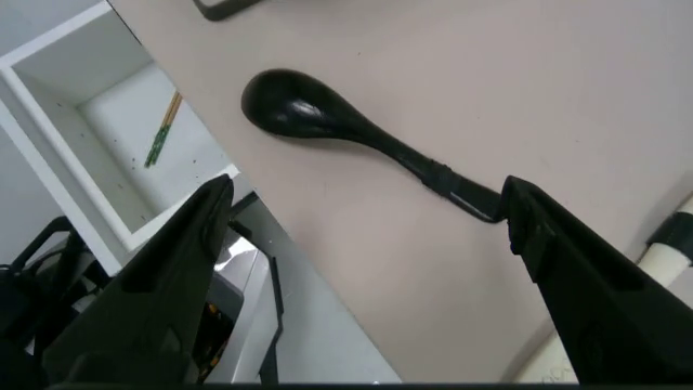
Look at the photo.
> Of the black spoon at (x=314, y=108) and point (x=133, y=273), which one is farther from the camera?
The black spoon at (x=314, y=108)
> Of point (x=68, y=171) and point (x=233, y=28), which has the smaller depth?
Point (x=233, y=28)
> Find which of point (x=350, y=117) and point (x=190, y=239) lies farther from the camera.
Point (x=350, y=117)
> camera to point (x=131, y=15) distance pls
20.5 centimeters
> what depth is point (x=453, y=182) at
19.7 centimeters
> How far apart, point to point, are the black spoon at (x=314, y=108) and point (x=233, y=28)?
8.0 centimeters
